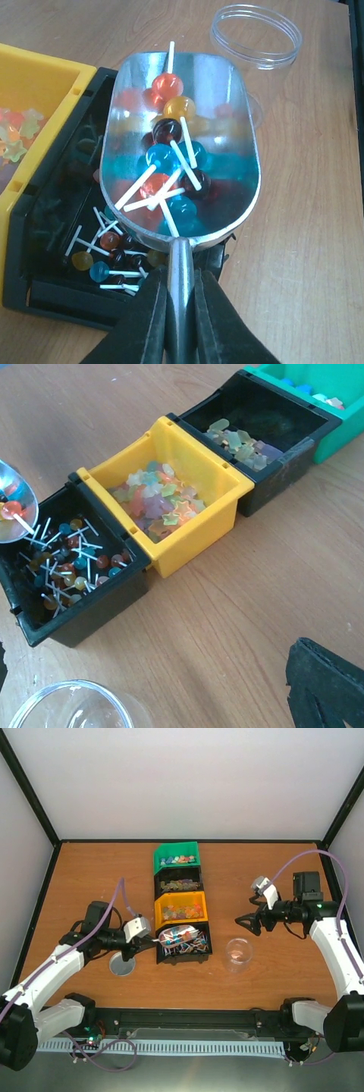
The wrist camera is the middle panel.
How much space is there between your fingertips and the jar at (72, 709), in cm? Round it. Something like 23 centimeters.
